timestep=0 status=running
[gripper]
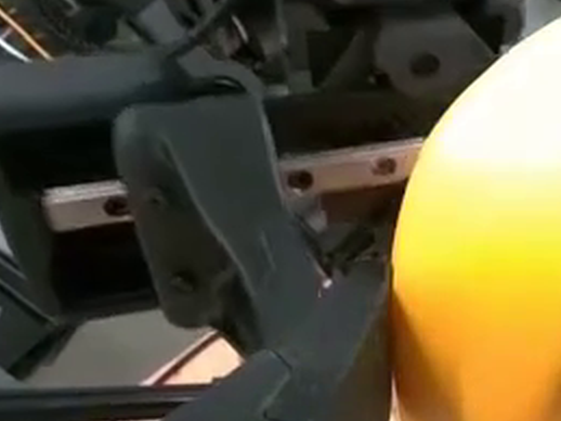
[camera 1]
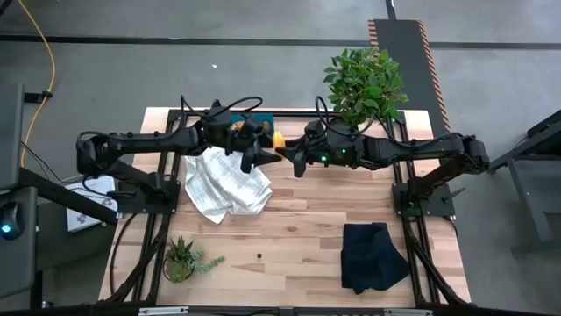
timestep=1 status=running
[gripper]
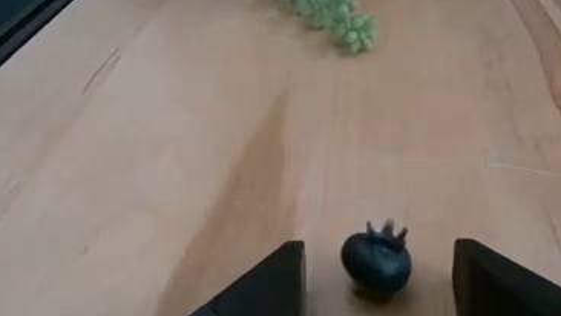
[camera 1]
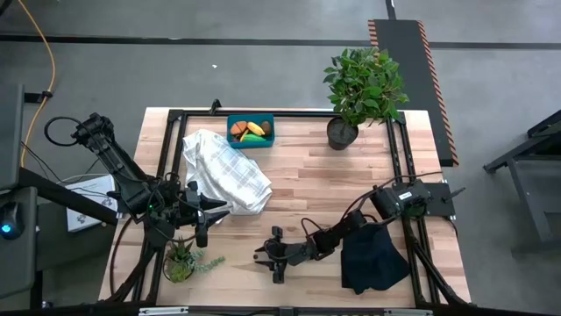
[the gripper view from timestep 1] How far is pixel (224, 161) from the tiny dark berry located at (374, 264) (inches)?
2.5 inches.
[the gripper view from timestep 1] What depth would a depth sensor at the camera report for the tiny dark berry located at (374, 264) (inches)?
4.0 inches.
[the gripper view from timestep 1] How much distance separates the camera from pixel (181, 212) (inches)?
5.3 inches.
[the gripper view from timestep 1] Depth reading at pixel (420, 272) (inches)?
4.3 inches.
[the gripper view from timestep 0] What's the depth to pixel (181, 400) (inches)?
23.5 inches.
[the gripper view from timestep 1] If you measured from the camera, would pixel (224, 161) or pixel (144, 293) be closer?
Pixel (144, 293).
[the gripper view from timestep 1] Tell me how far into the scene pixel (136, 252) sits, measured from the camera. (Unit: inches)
5.0 inches.
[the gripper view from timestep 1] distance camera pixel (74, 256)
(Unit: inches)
5.1 inches.
